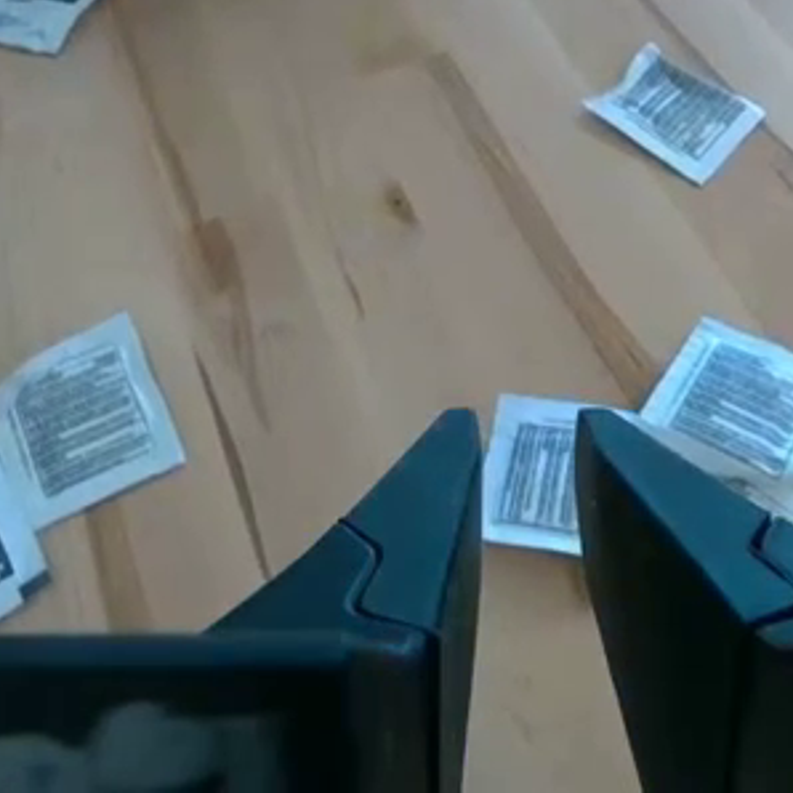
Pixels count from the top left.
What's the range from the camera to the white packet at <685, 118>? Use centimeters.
33.5 centimeters
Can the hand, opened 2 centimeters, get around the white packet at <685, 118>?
No
